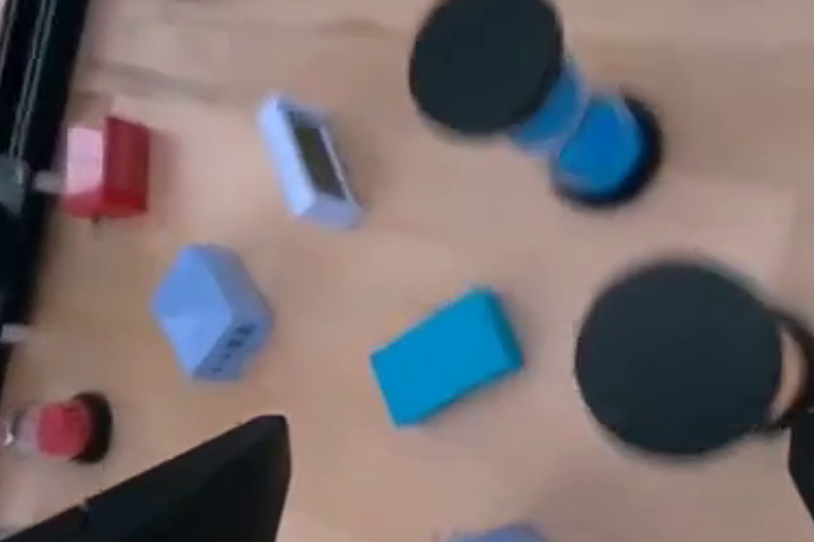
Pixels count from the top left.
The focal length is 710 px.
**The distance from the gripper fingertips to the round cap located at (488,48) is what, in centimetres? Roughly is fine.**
About 12 centimetres.

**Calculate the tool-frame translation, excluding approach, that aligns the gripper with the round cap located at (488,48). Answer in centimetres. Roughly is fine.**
1 centimetre to the left; 6 centimetres up.

